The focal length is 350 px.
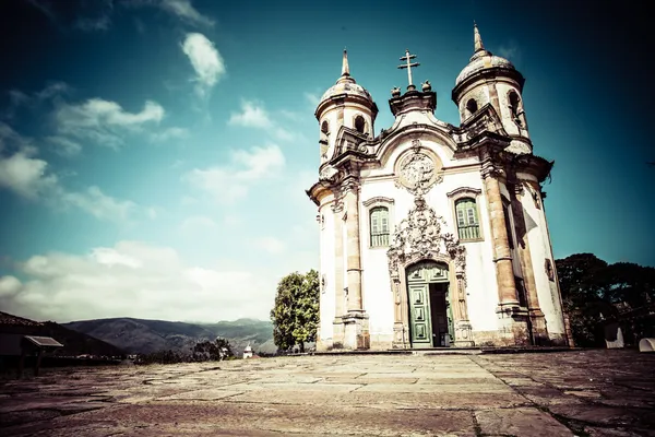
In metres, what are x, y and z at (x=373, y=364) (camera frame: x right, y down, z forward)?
(0.97, 3.04, 7.39)

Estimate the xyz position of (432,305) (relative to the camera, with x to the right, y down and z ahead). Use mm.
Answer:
(6692, 5513, 22516)

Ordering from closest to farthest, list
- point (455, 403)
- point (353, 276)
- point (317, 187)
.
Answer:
point (455, 403) < point (353, 276) < point (317, 187)

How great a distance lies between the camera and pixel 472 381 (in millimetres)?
3707

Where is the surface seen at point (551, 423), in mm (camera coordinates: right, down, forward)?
(1096, 1000, 1732)

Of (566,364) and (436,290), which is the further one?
(436,290)

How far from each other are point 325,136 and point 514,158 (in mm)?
11443

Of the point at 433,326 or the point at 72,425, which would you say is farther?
the point at 433,326

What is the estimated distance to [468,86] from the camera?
22.6 metres

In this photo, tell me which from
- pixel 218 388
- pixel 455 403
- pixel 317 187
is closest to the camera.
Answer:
pixel 455 403

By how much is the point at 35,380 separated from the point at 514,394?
246 inches

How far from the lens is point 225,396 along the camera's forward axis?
9.81ft

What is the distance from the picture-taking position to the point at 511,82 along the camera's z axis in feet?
71.7

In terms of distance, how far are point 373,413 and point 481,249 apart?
15.4m

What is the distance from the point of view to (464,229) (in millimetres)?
16547

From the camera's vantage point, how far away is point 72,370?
26.4 feet

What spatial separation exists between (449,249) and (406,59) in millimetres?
11977

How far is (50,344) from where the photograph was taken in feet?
21.1

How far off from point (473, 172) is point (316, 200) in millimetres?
9475

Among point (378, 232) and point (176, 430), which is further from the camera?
point (378, 232)

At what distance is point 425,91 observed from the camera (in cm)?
1923

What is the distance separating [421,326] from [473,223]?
5.29 m

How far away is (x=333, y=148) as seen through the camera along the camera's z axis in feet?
74.3
